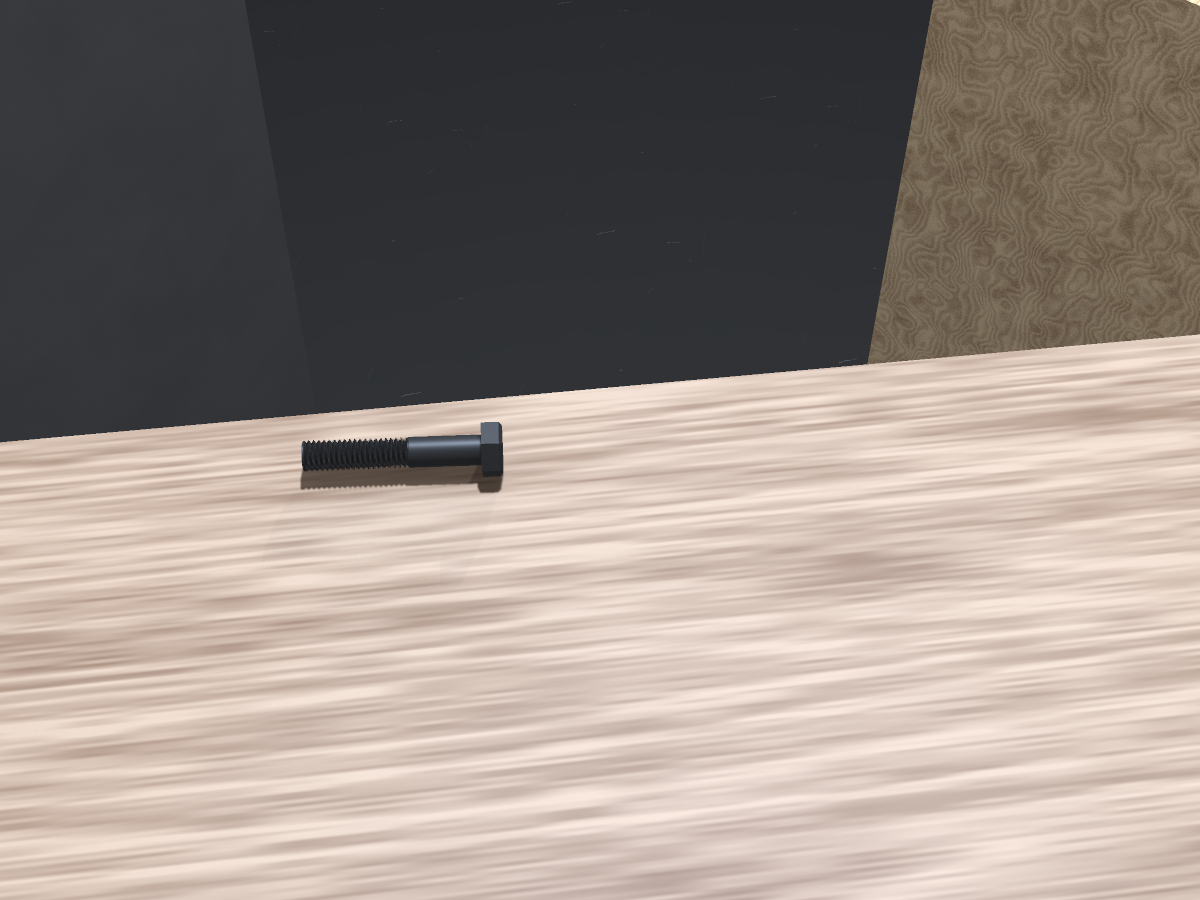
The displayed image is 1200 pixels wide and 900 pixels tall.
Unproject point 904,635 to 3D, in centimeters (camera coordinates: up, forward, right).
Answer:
(-2.7, 24.4, 4.4)

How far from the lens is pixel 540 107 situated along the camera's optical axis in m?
2.505

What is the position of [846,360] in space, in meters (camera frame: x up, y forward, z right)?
(0.115, 2.157, 0.317)

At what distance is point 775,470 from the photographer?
0.870 ft

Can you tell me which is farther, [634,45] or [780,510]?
[634,45]

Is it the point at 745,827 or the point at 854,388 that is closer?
the point at 745,827

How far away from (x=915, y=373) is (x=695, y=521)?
0.163ft

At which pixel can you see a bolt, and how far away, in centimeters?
(411, 452), 25.9 centimeters

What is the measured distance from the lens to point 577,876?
0.218 meters

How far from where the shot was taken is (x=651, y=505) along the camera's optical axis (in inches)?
10.24

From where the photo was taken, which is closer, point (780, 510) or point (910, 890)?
point (910, 890)

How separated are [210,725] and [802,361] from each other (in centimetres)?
195.4

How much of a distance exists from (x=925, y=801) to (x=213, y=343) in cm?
81.2

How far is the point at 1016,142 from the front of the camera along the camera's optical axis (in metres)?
0.839

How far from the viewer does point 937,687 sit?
0.781 ft

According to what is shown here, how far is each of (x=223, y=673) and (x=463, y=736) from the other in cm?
3.6

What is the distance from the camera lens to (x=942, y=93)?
0.850m

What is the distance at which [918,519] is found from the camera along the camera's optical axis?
259 mm
